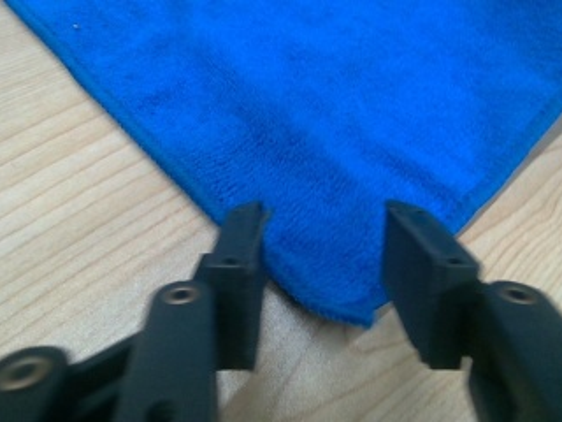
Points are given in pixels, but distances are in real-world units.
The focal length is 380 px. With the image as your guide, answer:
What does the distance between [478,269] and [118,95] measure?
0.141 metres

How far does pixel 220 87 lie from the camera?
0.154m

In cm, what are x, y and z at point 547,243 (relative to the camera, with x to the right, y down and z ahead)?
(8.8, 1.1, 12.4)

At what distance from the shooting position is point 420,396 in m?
0.101

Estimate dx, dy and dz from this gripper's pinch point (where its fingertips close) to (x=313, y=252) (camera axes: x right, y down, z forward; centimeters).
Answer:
(-0.1, 0.5, 0.4)

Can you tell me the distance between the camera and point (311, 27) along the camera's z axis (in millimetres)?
173

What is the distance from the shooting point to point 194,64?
160 millimetres

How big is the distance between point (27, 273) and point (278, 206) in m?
0.078

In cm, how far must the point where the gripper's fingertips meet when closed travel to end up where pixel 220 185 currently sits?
4.0

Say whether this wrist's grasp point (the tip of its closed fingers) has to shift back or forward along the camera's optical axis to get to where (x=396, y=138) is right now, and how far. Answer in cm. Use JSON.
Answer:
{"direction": "forward", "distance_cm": 2.8}

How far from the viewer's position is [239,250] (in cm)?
7.7

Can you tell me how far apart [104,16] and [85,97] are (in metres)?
0.050

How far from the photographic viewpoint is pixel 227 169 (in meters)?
0.134

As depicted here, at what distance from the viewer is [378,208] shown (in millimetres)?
116

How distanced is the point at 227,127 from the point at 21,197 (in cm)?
7.4

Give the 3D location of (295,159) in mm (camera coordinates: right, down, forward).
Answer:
(5, -18, 136)

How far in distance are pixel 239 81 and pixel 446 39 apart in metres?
0.096

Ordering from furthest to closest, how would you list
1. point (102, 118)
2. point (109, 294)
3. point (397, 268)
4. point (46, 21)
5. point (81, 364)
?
point (46, 21)
point (102, 118)
point (109, 294)
point (397, 268)
point (81, 364)

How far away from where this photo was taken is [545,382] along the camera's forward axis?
0.047 meters

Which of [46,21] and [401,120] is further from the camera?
[46,21]

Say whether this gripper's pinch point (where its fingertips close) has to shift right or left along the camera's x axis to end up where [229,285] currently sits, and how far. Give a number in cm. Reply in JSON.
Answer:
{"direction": "left", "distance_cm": 2.1}

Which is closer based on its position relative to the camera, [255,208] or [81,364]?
[81,364]

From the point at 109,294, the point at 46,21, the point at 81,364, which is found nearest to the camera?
the point at 81,364

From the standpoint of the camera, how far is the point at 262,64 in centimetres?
16.1

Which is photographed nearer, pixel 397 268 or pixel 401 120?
pixel 397 268

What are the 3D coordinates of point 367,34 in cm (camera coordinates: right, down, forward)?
(3.9, -8.0, 17.1)

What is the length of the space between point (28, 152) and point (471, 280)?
14.6cm
